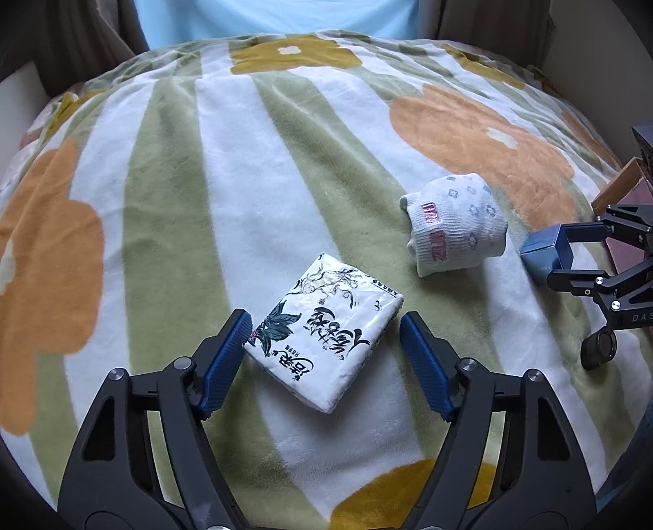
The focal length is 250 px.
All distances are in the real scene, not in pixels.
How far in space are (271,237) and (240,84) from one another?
209mm

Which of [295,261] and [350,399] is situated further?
[295,261]

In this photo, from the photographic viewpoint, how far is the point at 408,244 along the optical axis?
0.137 m

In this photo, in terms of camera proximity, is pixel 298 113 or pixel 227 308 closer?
pixel 227 308

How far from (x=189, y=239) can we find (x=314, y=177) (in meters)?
0.095

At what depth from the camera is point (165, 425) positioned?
0.044 meters

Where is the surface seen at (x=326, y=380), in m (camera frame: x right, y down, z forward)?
(0.000, 0.051, 0.089)

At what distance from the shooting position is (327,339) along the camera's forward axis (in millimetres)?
98

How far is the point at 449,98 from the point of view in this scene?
277 mm

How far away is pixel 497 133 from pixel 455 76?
0.342 meters

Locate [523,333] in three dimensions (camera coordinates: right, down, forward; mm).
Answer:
(140, 60, 132)

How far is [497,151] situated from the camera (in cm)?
21.5

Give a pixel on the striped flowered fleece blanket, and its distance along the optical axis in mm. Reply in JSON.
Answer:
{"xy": [204, 212], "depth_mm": 150}

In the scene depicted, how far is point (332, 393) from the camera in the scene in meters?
0.087

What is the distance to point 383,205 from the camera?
16.5 cm

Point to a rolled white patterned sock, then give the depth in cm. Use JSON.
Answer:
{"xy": [457, 228], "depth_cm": 12.0}

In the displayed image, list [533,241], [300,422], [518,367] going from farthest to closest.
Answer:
[533,241]
[518,367]
[300,422]

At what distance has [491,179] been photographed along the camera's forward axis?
0.193 metres

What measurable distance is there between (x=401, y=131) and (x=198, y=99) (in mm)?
216
